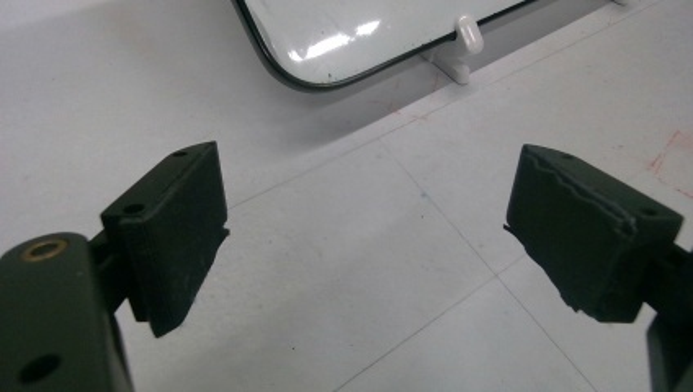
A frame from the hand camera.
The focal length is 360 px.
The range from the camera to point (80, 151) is 19.0 cm.
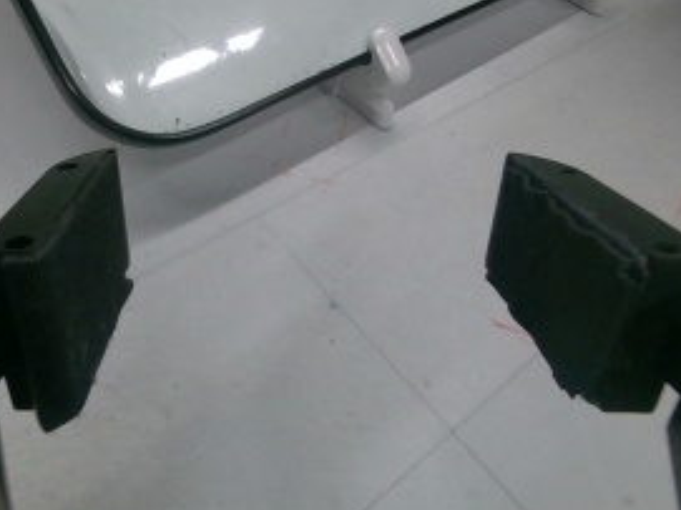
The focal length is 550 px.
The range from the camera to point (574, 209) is 9.2 cm.
